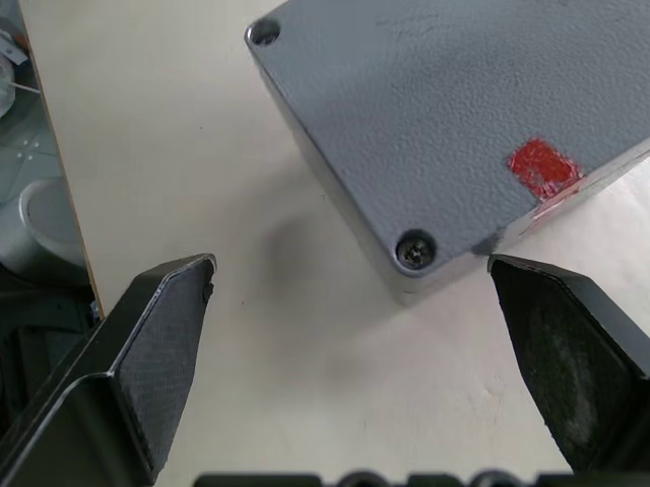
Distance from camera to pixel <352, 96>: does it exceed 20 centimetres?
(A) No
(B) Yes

(A)

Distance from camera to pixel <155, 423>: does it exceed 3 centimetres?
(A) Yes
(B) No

(A)

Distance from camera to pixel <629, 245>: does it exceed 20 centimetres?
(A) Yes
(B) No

(B)

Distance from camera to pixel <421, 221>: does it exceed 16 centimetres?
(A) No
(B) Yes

(A)

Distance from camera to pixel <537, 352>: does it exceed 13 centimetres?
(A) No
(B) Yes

(A)

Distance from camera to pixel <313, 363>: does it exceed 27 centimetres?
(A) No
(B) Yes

(A)

